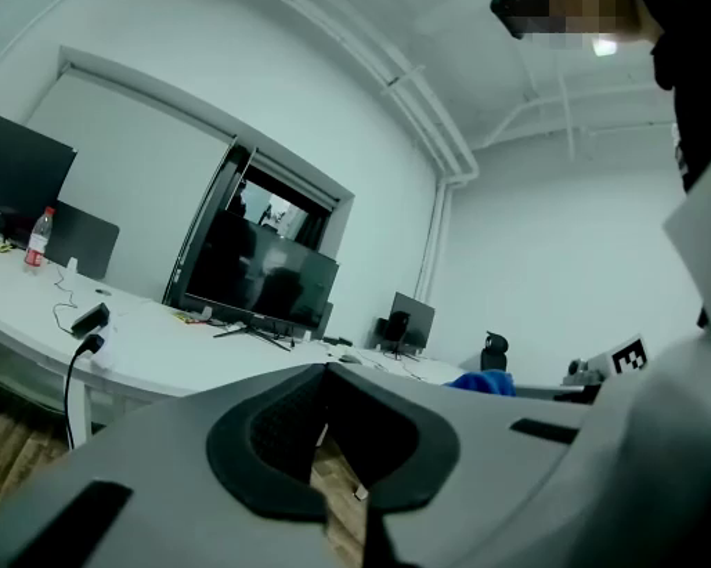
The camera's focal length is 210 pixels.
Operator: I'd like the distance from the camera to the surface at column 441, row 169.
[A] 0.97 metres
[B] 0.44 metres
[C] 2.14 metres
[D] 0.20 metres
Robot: C
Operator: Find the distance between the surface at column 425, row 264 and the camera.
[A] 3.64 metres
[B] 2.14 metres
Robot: B
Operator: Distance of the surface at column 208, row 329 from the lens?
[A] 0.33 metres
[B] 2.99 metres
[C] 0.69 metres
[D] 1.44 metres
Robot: C
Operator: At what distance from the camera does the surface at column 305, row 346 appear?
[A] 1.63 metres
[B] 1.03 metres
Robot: B
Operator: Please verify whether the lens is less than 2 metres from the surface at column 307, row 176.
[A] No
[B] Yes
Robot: B
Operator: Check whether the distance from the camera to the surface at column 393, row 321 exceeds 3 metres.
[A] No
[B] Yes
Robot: A
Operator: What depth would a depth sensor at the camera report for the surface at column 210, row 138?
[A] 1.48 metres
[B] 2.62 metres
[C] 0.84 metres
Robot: C
